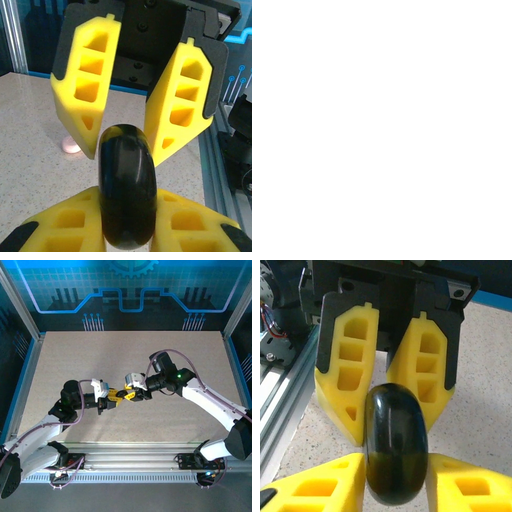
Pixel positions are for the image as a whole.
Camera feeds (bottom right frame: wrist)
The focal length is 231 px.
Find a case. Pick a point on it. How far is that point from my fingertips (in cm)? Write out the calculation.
Where the fingertips would meet: pixel (394, 464), depth ≈ 9.3 cm
Case: pixel (396, 436), depth ≈ 8.1 cm
Forward = object depth − fingertip depth = 8.1 − 9.3 = -1.2 cm
Right of the fingertips ≈ 0.0 cm
Down from the fingertips ≈ -1.5 cm
Straight-line distance = √(forward² + right² + down²) = √((-1.2)² + 0.0² + (-1.5)²) = 1.9 cm
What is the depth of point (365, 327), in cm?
11.0
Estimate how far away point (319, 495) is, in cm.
7.2
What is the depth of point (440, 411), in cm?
11.3
